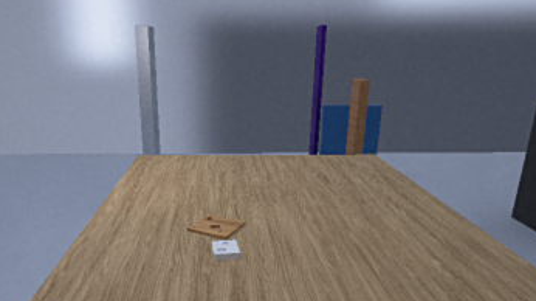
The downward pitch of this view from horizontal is 13 degrees.
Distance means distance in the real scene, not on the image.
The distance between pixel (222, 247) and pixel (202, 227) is 15.4 centimetres.
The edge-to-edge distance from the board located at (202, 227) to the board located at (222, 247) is 3.7 centimetres.
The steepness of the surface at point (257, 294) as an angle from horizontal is 0 degrees.
